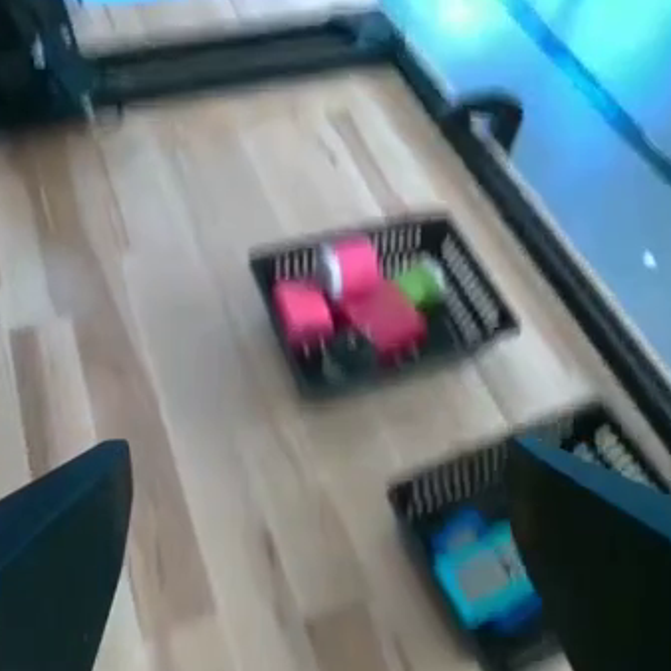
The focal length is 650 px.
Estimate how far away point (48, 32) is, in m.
0.55
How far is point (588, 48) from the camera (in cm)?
235.9
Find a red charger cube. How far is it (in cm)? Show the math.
Pixel: (302, 308)
Edge pixels: (293, 280), (314, 344)
Size in the image = √((314 - 293)² + (344 - 280)²) = 67 px
Real size ≈ 4.9 cm
Distance from the camera = focal length · real size / size in the image = 650 · 4.9 / 67 = 47.5 cm
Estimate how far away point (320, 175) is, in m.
0.57
